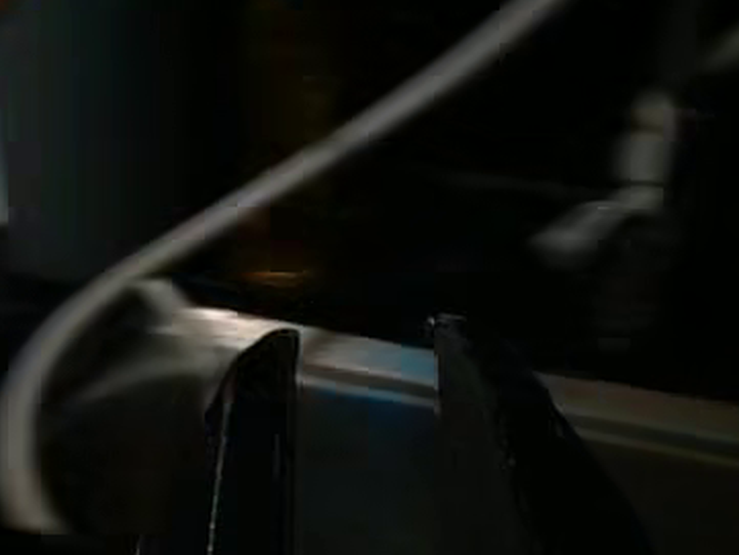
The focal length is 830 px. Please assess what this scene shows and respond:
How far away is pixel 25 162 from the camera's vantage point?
0.411m

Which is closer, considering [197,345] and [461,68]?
[461,68]

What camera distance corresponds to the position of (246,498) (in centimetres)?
7.3

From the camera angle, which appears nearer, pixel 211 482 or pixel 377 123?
pixel 211 482

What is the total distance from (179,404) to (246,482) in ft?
1.158

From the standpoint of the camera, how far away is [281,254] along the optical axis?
462 mm

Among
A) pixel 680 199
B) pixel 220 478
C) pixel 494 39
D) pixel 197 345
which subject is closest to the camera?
pixel 220 478

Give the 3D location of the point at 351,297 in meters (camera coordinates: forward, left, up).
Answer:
(0.458, 0.009, -0.012)

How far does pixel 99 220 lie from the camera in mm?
420

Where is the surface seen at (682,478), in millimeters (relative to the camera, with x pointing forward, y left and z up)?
(399, -147, -94)

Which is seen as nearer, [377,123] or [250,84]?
[377,123]

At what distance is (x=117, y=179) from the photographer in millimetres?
415

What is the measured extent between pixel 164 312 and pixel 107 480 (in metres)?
0.092

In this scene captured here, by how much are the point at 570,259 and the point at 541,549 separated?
362mm

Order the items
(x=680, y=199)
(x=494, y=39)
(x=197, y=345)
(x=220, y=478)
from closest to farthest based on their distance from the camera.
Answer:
(x=220, y=478) < (x=494, y=39) < (x=680, y=199) < (x=197, y=345)

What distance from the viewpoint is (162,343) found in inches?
17.04

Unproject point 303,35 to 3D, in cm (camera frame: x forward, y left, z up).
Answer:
(40.3, 3.2, 12.1)

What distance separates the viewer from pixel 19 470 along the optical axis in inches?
11.82

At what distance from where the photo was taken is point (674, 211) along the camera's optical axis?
376mm

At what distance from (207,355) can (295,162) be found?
0.395ft

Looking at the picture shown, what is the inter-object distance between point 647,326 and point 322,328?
17.1cm

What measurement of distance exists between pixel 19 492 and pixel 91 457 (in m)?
0.098

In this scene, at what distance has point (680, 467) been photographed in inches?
15.67
